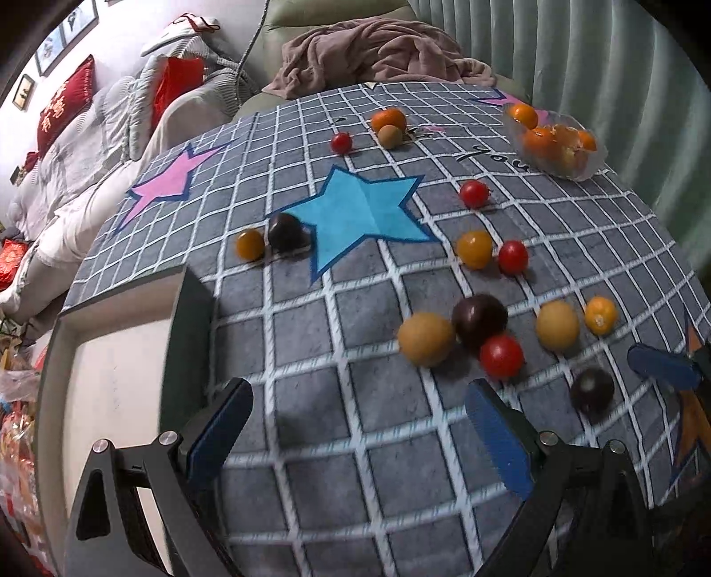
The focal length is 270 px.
Looking through the camera, the surface at <294, 357> is about 13.9cm away.
Along the camera's viewing axis, the surface at <293, 253> is 18.1cm out.
The distance from the camera to the surface at <326, 97> is 38.7cm.
